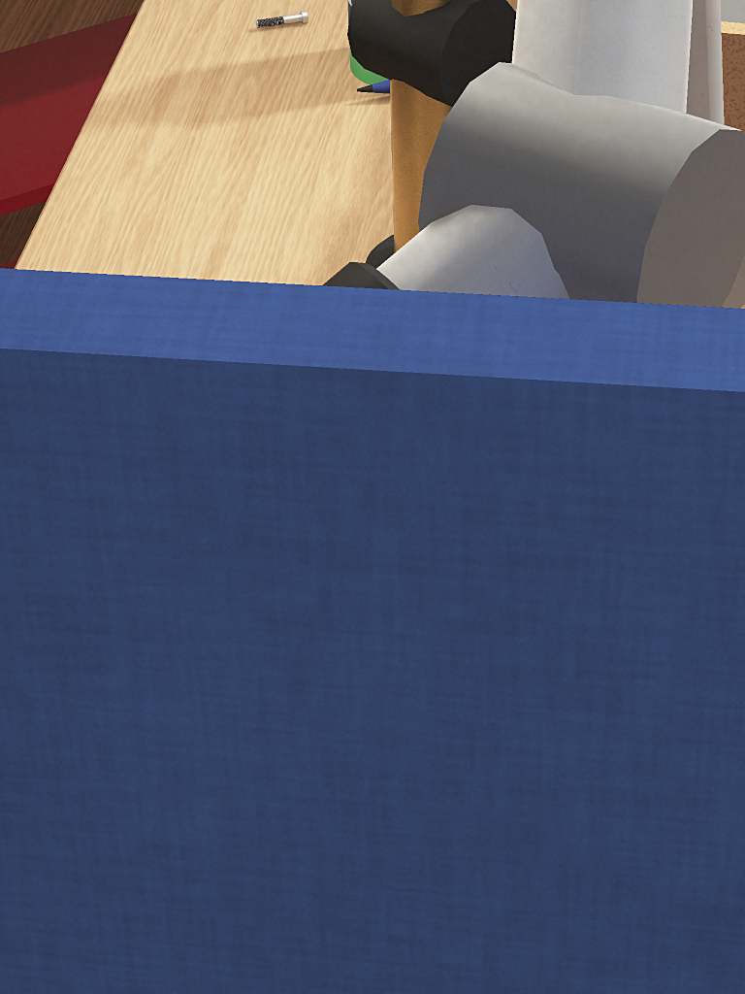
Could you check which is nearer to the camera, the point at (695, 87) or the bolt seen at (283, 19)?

the point at (695, 87)

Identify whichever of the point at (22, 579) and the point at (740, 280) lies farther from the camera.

the point at (740, 280)

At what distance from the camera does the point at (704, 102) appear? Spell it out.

one hundred two centimetres

